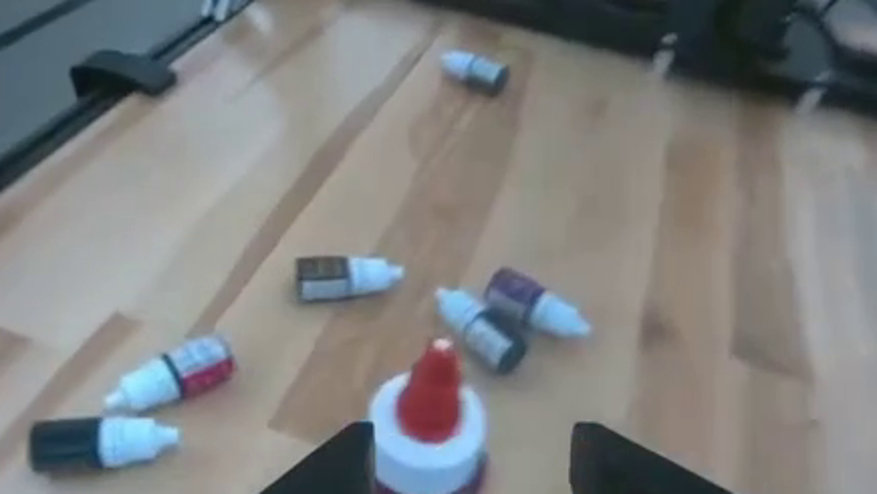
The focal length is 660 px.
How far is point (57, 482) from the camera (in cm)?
23.0
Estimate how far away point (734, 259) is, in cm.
35.1
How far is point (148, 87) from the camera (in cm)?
39.4
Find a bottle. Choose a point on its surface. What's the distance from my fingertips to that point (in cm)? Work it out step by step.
Where the fingertips would meet: at (474, 445), depth ≈ 10.9 cm
Bottle: at (192, 369), depth ≈ 24.9 cm
Forward = object depth - fingertip depth = 24.9 - 10.9 = 14.0 cm
Right of the fingertips ≈ -9.3 cm
Down from the fingertips ≈ -0.5 cm
Straight-line distance = √(forward² + right² + down²) = √(14.0² + (-9.3)² + (-0.5)²) = 16.8 cm
